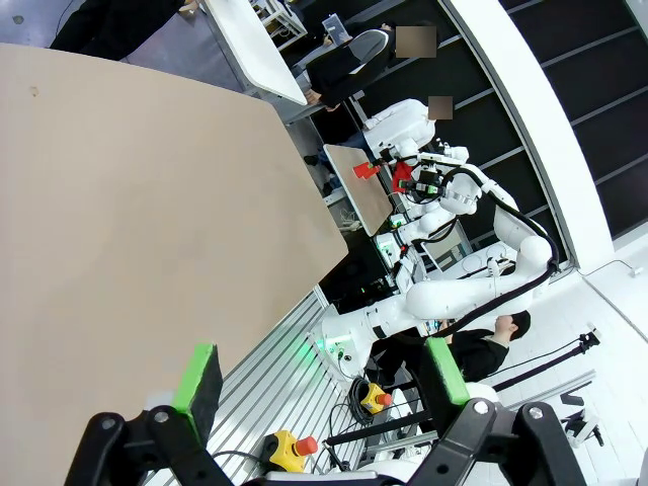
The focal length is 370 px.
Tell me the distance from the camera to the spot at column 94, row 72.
19.4 inches
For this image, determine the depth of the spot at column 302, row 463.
25.7 inches
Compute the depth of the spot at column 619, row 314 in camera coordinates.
105.6 inches
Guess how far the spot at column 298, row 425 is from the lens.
31.9 inches
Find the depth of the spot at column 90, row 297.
14.4 inches
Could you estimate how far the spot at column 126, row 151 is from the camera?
20.0 inches
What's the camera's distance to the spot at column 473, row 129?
139.3 inches
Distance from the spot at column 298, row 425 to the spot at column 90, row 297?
24.2 inches
